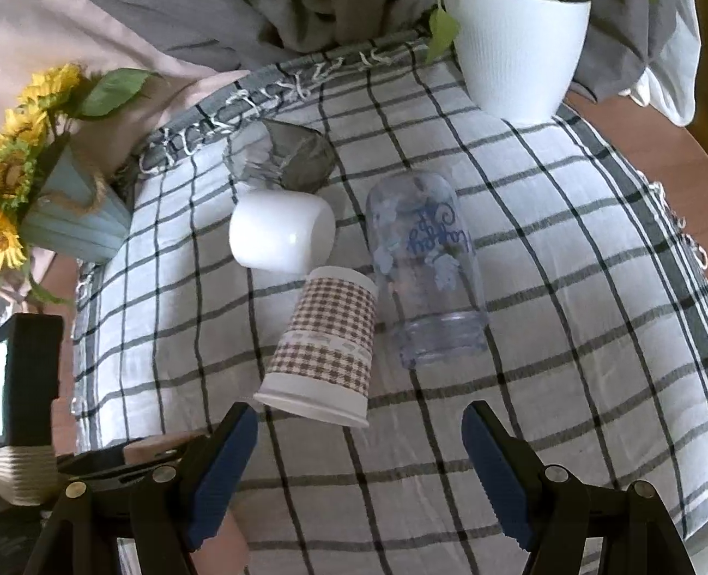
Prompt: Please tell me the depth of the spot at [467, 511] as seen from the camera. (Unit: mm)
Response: Close to 180 mm.

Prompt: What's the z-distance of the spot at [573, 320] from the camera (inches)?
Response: 8.3 in or so.

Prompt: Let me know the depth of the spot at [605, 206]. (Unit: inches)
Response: Maybe 9.3 in.

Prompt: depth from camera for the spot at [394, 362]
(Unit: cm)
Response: The camera is 23.7 cm from the spot at [394, 362].

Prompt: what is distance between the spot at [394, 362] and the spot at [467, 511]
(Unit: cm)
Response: Straight line: 12.1 cm.

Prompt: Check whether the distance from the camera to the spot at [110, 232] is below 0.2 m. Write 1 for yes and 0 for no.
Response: 0

